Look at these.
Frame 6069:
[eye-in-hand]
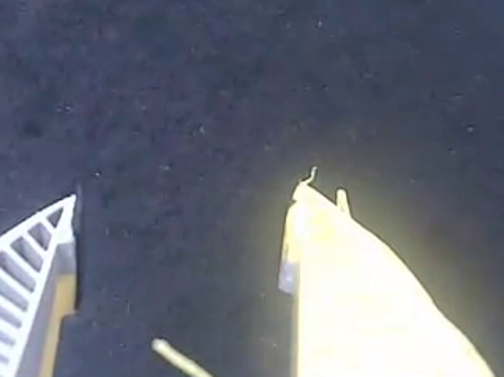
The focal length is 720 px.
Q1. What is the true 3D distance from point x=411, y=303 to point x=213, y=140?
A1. 14.7 centimeters

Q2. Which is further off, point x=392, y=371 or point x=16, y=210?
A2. point x=16, y=210

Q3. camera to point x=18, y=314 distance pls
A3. 10.0 centimeters

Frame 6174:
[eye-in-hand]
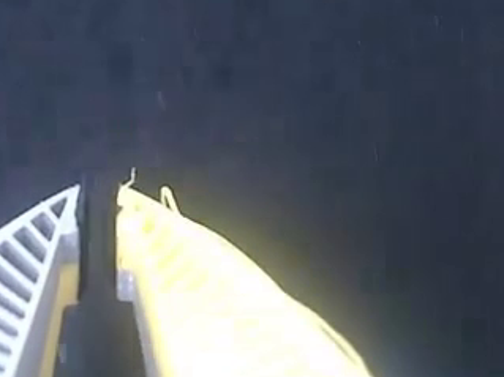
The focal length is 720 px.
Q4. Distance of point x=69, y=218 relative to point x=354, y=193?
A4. 7.7 centimeters

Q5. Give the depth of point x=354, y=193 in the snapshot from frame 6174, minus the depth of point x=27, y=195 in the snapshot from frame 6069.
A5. -4.3 centimeters

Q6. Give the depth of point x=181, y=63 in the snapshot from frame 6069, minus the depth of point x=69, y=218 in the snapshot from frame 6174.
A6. 13.3 centimeters

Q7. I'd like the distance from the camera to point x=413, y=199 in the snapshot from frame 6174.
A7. 17.9 centimeters

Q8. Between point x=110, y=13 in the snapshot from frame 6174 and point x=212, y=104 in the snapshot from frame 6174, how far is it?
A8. 3.5 centimeters

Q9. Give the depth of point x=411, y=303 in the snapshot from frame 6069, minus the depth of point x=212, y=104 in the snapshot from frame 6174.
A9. -6.9 centimeters

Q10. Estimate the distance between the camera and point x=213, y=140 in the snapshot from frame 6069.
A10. 24.3 centimeters

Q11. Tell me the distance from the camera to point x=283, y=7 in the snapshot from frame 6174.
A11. 18.4 centimeters

